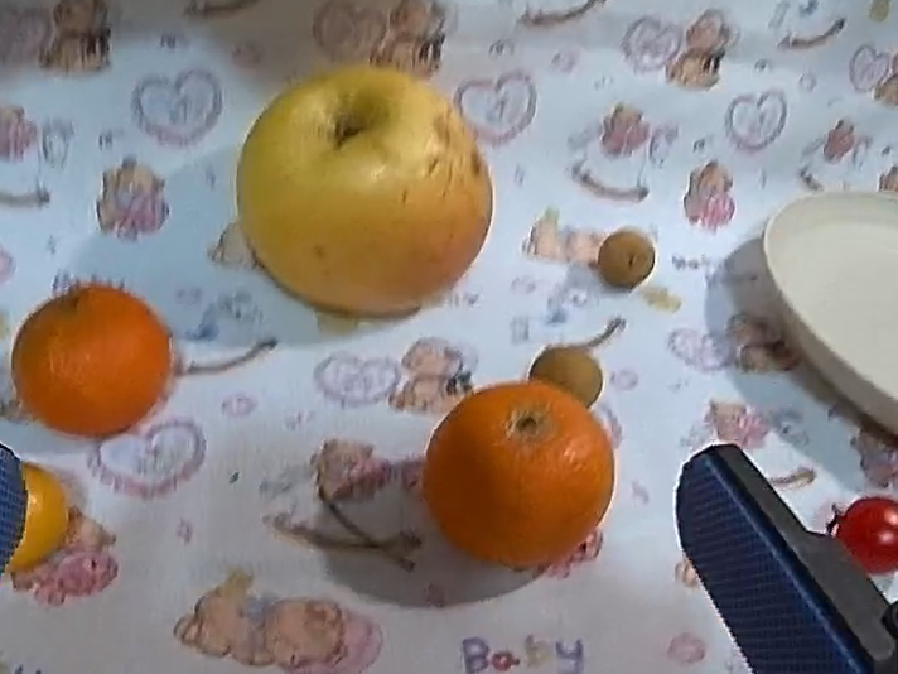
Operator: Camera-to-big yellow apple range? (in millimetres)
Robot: Somewhere near 243 mm.
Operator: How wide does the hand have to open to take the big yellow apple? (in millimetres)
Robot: Around 84 mm across.
